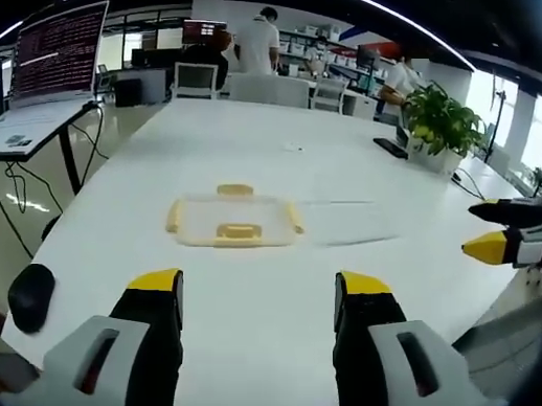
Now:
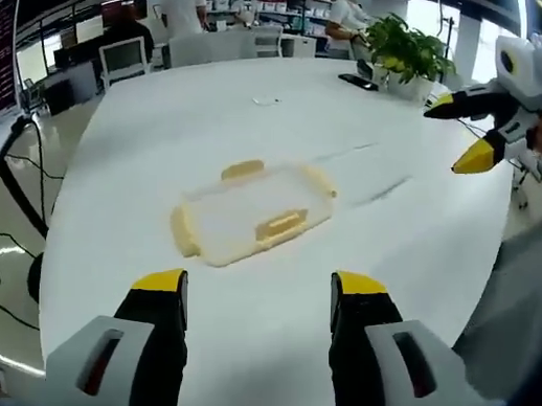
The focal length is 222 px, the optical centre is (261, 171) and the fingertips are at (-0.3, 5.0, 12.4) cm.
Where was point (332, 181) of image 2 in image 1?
[301, 219]
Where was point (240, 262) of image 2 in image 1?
[202, 247]
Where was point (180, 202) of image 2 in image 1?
[181, 198]
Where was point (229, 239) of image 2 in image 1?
[201, 231]
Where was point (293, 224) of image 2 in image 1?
[249, 235]
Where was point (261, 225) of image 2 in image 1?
[221, 225]
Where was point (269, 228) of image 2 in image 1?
[227, 230]
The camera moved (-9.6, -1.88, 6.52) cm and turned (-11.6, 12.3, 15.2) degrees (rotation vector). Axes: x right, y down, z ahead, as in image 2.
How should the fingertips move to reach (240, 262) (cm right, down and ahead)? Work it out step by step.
Match in image 1: (202, 247)
Lens distortion: small
Corrected for the turn = (202, 247) rotated by (11.6, -12.3, -15.2) degrees = (170, 223)
Parallax in x = 170 − 240 = -70 px
Pixels from centre = 170 − 261 = -91 px
Depth = (focal length × move right − pixels from centre × move ahead) / parallax = (222 × (-9.6) − (-91) × 6.52) / (-70) = (-2131.2 − (-593.32)) / (-70) = -1537.88 / (-70) = 22.0 cm
Right of the camera ≈ -2.2 cm
Down from the camera ≈ 9.6 cm
From the fingertips = (right, down, depth) − fingertips = (-2.2, 9.6, 22.0) − (-0.3, 5.0, 12.4) = (-1.9, 4.6, 9.6) cm
Would closing now pinch that exact spot? no
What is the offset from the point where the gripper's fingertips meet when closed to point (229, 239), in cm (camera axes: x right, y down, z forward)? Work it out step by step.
Match in image 1: (201, 231)
Lens distortion: small
Corrected for the turn = (201, 231) rotated by (11.6, -12.3, -15.2) degrees = (163, 208)
Parallax in x = 163 − 229 = -66 px
Pixels from centre = 163 − 261 = -98 px
Depth = (focal length × move right − pixels from centre × move ahead) / parallax = (222 × (-9.6) − (-98) × 6.52) / (-66) = (-2131.2 − (-638.96)) / (-66) = -1492.24 / (-66) = 22.6 cm
Right of the camera ≈ -3.3 cm
Down from the camera ≈ 7.2 cm
From the fingertips = (right, down, depth) − fingertips = (-3.3, 7.2, 22.6) − (-0.3, 5.0, 12.4) = (-3.0, 2.2, 10.2) cm
Would closing now pinch that exact spot? no
